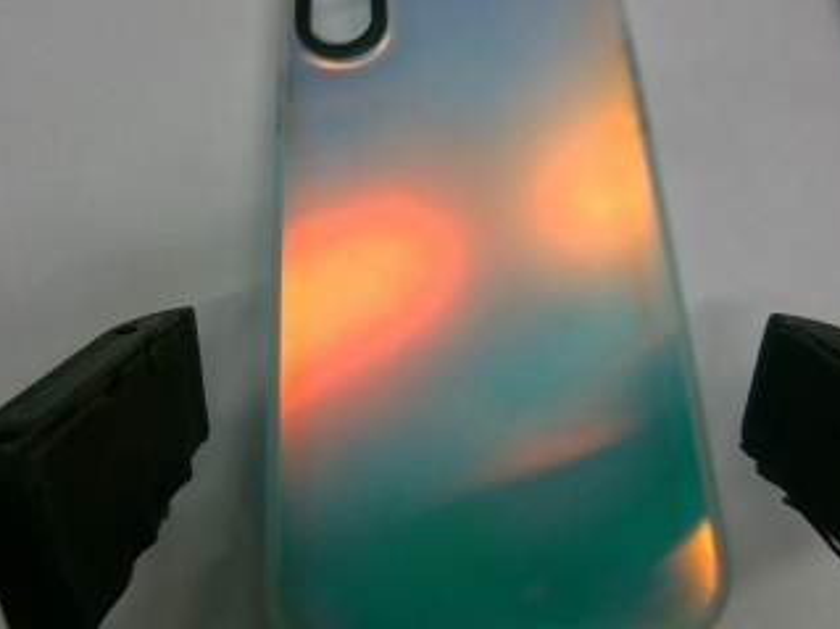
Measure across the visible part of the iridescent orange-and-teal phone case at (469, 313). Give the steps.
Actual span ≈ 7.7 cm
Opposite edges: (280, 313), (680, 313)
Apparent span = 680 - 280 = 400 px
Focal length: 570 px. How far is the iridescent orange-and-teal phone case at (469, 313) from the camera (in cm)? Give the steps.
Depth = focal length · actual span / apparent span = 570 · 7.7 / 400 = 11.0 cm
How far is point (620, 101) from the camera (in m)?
0.12
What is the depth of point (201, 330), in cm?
10.8
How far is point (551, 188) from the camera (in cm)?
11.7
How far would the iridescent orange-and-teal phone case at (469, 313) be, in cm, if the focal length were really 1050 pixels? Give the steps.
Depth = focal length · actual span / apparent span = 1050 · 7.7 / 400 = 20.2 cm
